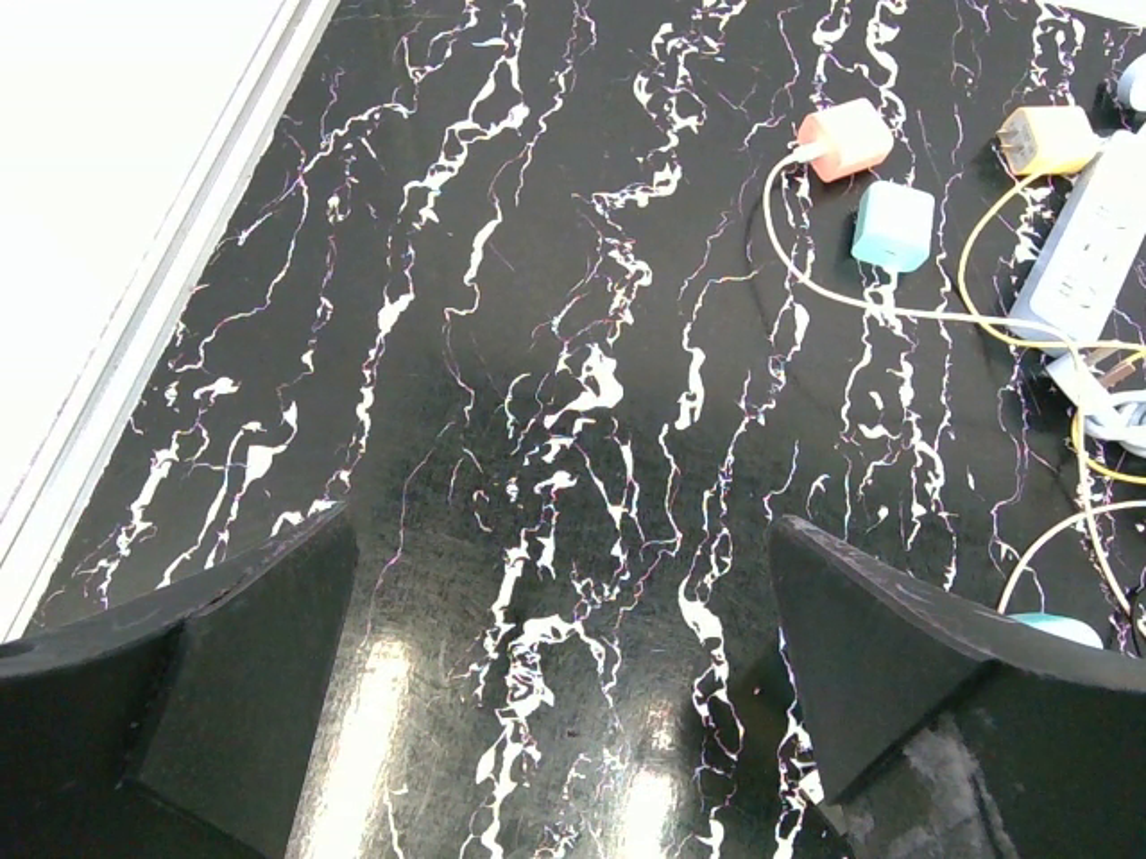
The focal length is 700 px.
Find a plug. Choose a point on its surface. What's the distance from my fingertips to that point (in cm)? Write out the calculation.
Where the fingertips would meet: at (566, 526), depth ≈ 14.9 cm
Plug: at (1051, 138), depth ≈ 45.1 cm
Ahead = object depth - fingertip depth = 45.1 - 14.9 = 30.2 cm
Right of the fingertips ≈ 31.3 cm
Down from the fingertips ≈ -21.4 cm
Total distance = √(ahead² + right² + down²) = √(30.2² + 31.3² + (-21.4)²) = 48.5 cm
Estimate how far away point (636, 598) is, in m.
0.360
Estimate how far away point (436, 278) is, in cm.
41.0
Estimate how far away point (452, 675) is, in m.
0.340
